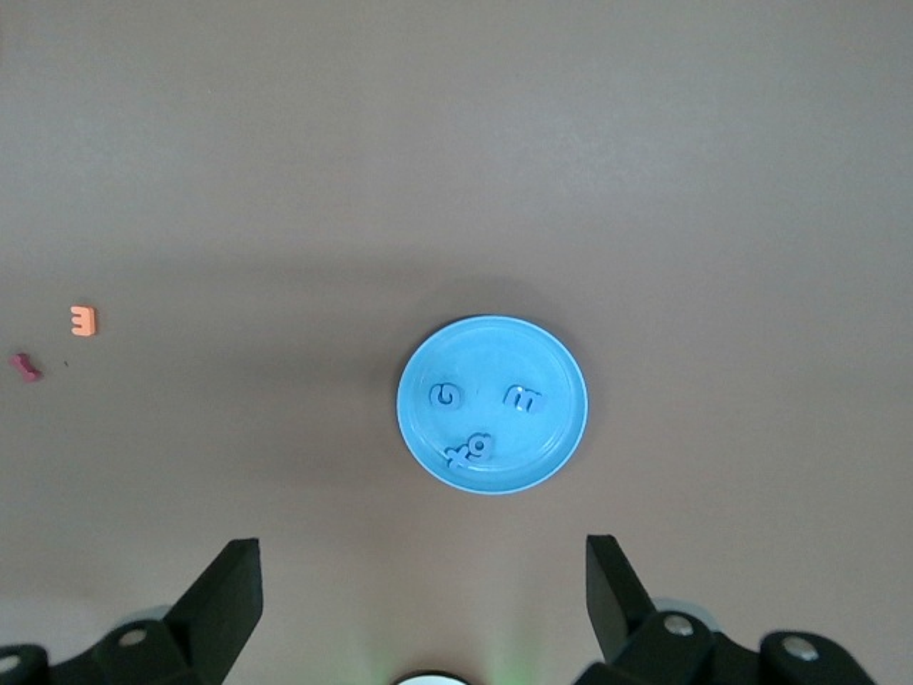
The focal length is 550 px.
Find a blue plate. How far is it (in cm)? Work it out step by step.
Pixel: (492, 391)
Edge pixels: (397, 405), (587, 405)
Size in pixels = 587 − 397 = 190 px
True size ≈ 19.7 cm
Depth = focal length × true size / size in pixels = 550 × 19.7 / 190 = 57.0 cm
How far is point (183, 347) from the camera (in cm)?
59.8
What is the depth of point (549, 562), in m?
0.65
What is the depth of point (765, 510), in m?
0.61
